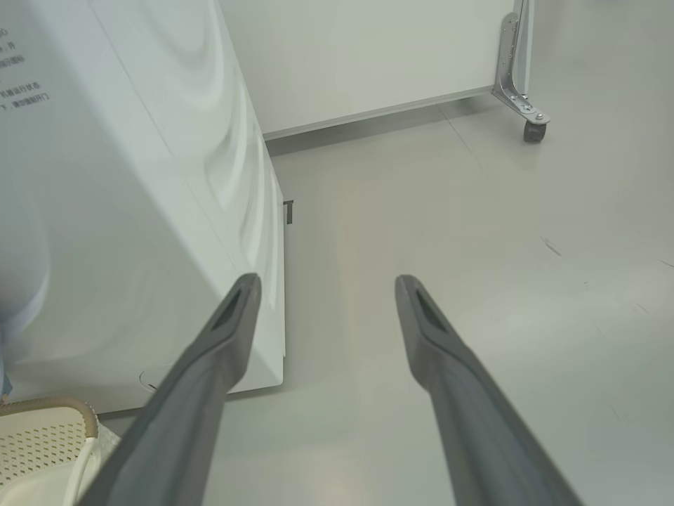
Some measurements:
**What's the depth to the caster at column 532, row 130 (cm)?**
73.4 cm

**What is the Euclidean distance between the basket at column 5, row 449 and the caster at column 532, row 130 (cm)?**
99.7 cm

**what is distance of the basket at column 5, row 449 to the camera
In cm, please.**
36.6 cm

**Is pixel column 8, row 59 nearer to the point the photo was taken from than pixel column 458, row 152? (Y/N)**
Y

